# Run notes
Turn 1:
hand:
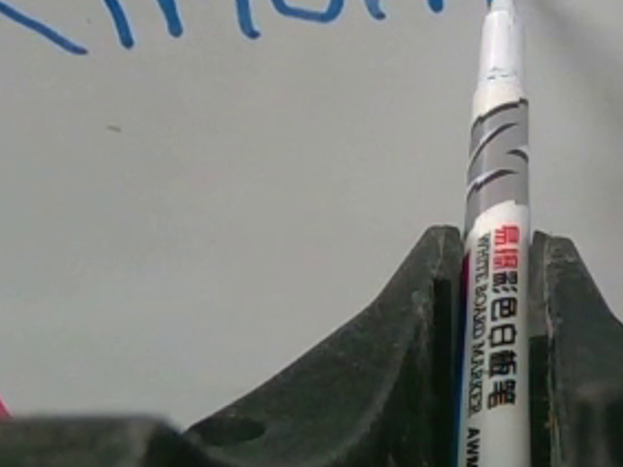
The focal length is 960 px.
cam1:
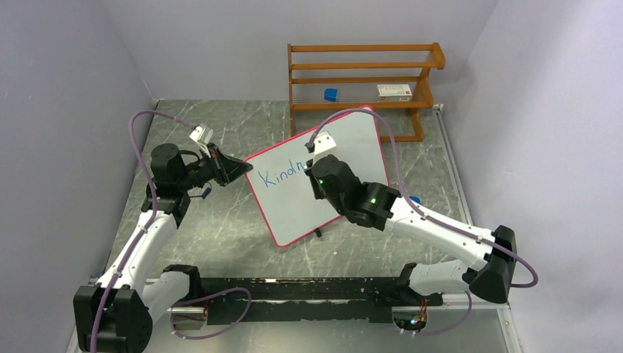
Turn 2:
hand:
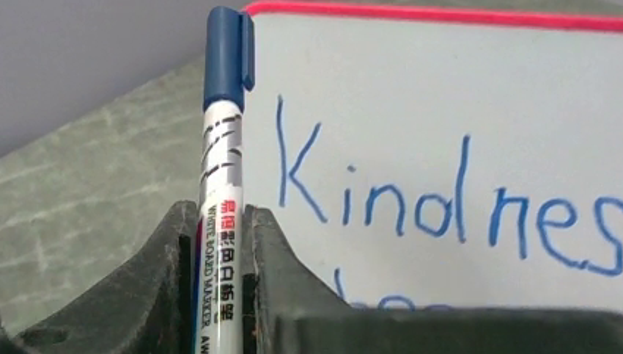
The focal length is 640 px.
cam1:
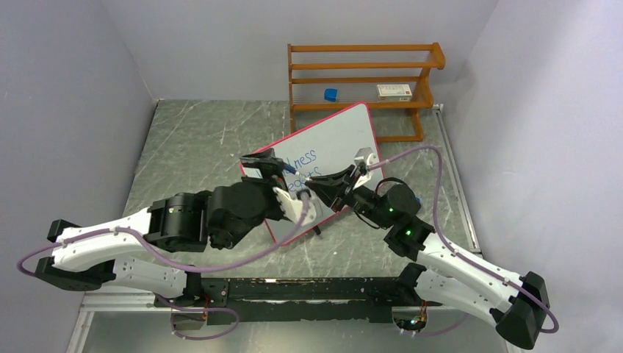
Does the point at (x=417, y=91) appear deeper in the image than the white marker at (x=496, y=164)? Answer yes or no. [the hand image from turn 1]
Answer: yes
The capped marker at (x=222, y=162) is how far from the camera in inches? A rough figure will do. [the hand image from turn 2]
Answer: 6 inches
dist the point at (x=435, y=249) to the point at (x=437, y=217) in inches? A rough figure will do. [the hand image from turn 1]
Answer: 4 inches
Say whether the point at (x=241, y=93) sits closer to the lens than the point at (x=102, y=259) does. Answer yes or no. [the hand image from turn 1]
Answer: yes
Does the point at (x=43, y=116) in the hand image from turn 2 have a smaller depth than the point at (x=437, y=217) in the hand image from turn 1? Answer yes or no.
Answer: no
